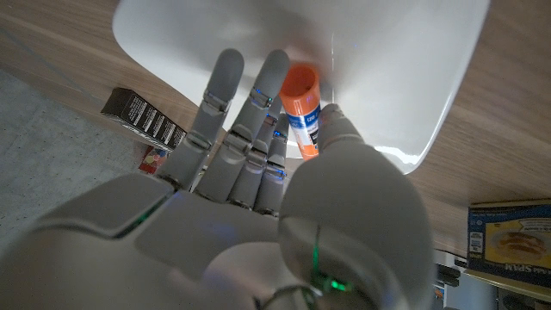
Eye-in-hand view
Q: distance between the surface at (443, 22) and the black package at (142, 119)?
It's about 35.1 centimetres.

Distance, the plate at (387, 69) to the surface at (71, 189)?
They're about 96.4 centimetres apart.

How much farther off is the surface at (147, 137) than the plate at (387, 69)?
Roughly 22.2 centimetres farther from the camera.

